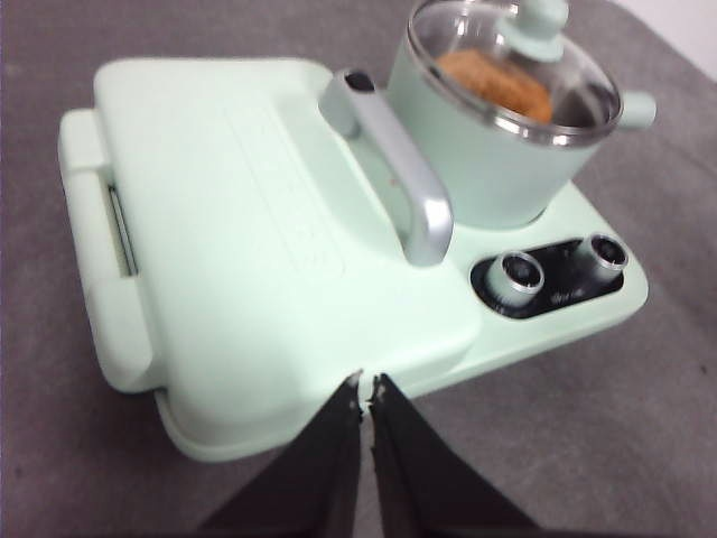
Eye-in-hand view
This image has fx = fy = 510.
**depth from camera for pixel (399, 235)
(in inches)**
Roughly 11.5 inches.

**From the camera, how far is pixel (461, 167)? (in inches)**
13.0 inches, roughly.

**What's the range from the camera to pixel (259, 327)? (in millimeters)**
I'd say 236 millimeters.

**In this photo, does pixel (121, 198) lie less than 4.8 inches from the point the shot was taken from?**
no

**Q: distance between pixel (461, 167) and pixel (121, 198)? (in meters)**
Straight line: 0.202 meters.

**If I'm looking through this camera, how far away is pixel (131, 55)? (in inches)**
About 18.4 inches.

